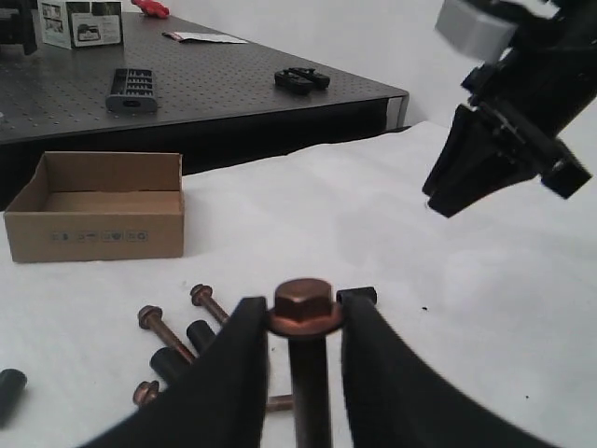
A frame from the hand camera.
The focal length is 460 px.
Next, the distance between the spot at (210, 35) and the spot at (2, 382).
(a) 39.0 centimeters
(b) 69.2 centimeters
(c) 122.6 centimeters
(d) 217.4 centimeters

(c) 122.6 centimeters

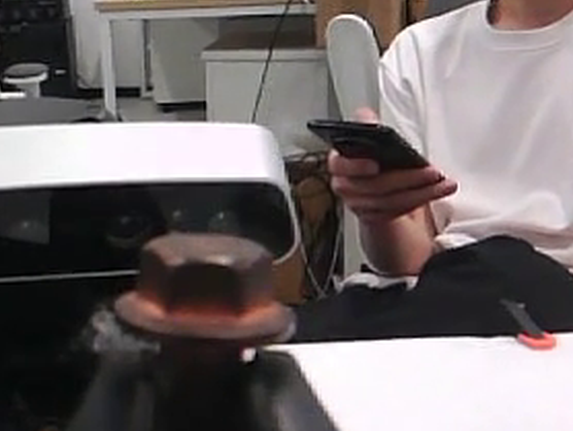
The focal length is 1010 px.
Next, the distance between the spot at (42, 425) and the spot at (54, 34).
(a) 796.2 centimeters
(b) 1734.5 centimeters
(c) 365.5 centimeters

(c) 365.5 centimeters

